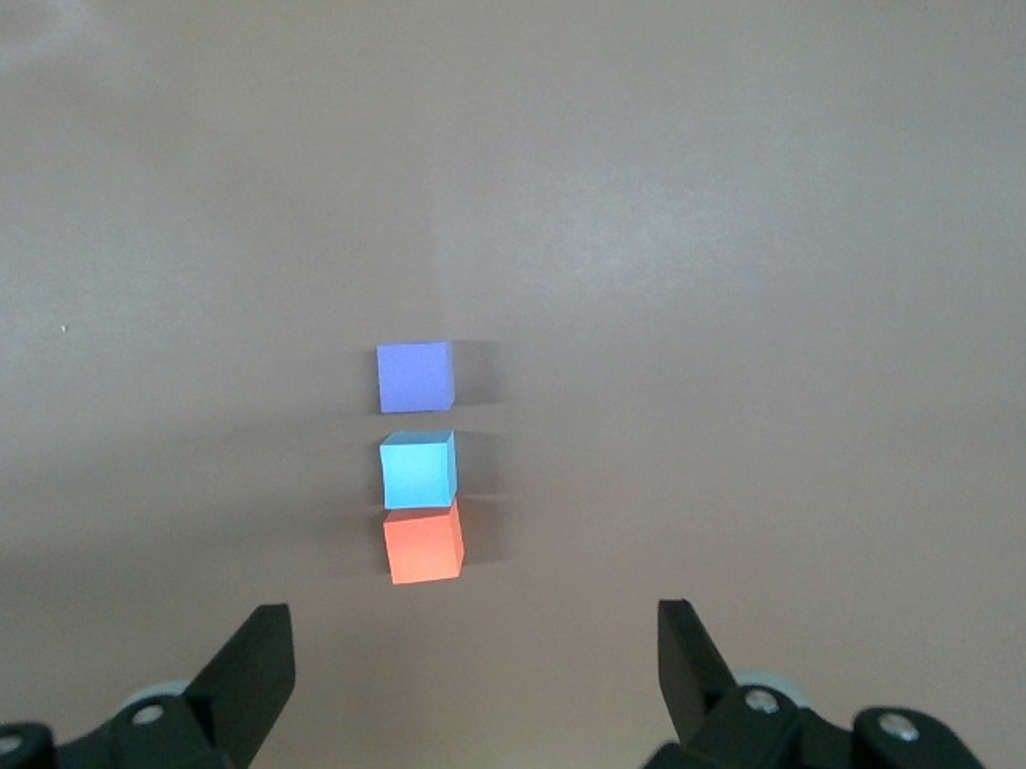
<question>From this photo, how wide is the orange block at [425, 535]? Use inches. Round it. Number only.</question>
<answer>3</answer>
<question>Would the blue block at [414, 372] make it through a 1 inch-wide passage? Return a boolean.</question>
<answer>false</answer>
